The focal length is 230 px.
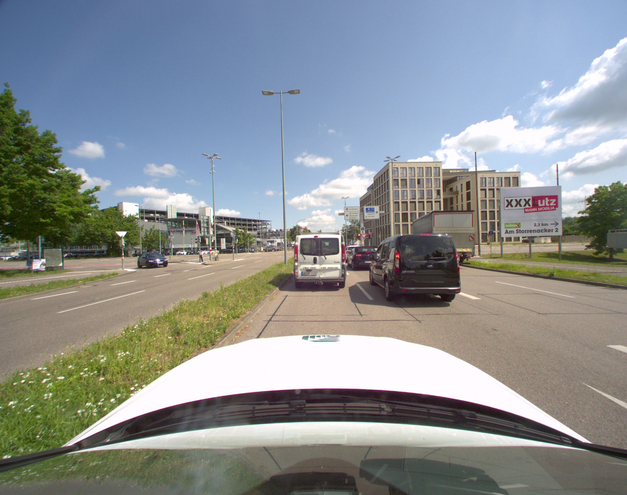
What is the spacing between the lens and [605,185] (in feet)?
84.8

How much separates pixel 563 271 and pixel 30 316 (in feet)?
61.4

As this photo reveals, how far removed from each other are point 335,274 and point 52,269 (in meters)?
30.1

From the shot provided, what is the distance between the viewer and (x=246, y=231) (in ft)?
199

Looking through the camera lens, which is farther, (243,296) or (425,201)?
(425,201)

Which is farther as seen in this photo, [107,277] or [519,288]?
[107,277]

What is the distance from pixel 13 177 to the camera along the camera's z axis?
1781 centimetres

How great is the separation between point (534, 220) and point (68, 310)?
95.4 feet

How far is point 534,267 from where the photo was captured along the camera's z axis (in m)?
12.1

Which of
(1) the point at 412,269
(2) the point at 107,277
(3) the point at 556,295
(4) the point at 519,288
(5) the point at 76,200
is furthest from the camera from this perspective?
(5) the point at 76,200

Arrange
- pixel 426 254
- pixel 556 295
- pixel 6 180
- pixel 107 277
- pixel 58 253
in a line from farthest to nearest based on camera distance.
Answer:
1. pixel 58 253
2. pixel 6 180
3. pixel 107 277
4. pixel 556 295
5. pixel 426 254

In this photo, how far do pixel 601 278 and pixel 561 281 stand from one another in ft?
3.47

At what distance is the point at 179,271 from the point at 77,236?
58227 mm

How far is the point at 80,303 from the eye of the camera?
24.1 feet

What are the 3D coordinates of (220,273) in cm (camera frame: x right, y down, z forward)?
(-616, 170, 1479)

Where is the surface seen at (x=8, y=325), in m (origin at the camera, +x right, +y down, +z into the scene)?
(-6.89, 1.75, 5.23)

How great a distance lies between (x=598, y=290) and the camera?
7.46 metres

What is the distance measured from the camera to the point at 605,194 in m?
25.7

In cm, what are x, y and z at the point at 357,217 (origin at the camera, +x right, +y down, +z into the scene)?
(537, -388, 3168)

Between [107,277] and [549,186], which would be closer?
[107,277]

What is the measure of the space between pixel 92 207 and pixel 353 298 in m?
32.3

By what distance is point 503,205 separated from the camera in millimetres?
20228

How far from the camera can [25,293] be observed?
924 cm
